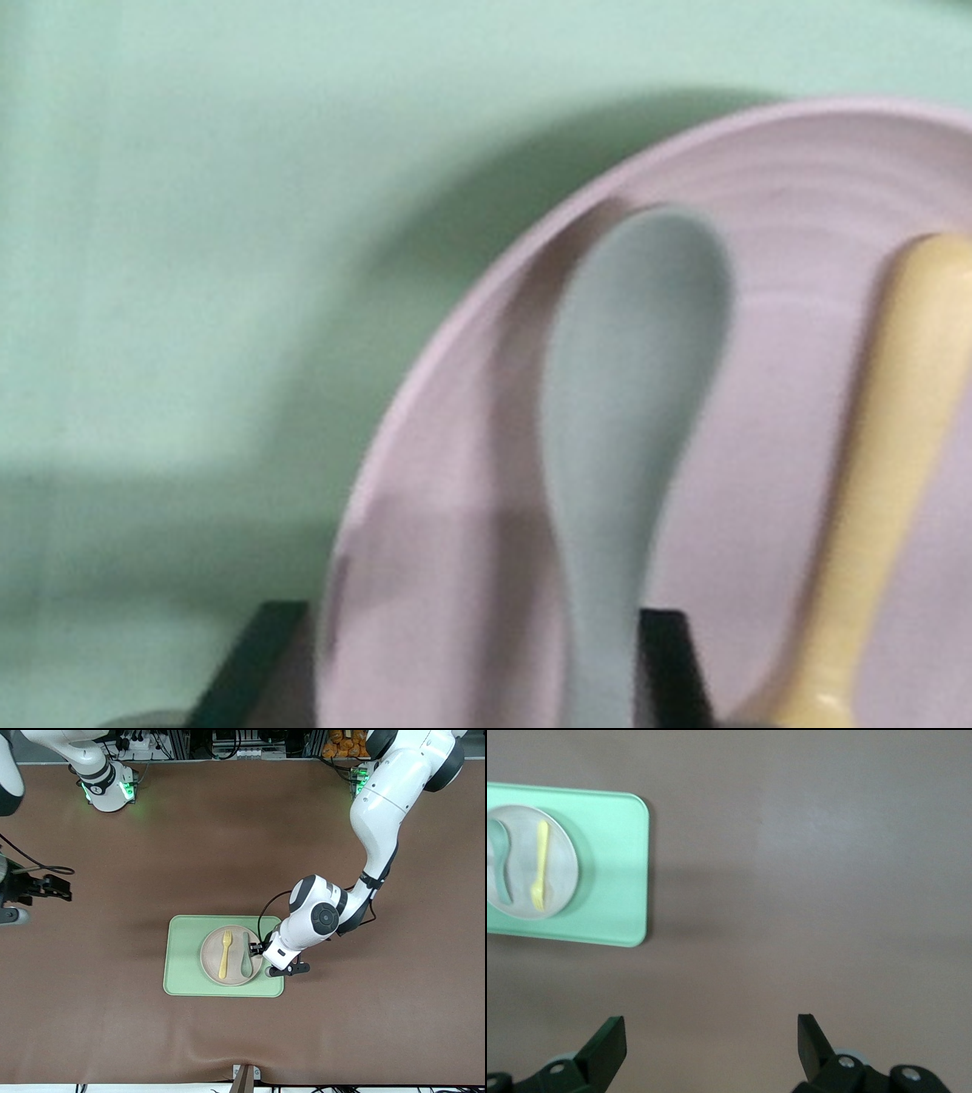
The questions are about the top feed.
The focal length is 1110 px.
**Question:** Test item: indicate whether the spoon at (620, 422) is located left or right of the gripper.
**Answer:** Right, that's it.

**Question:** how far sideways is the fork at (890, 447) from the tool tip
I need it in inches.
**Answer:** 3.2 in to the right to line up with the fork at (890, 447).

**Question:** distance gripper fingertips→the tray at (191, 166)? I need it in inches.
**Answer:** 3.7 in.

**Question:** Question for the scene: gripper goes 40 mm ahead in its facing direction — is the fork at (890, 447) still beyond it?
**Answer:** Yes

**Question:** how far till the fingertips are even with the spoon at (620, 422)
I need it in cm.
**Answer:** The spoon at (620, 422): 2.2 cm.

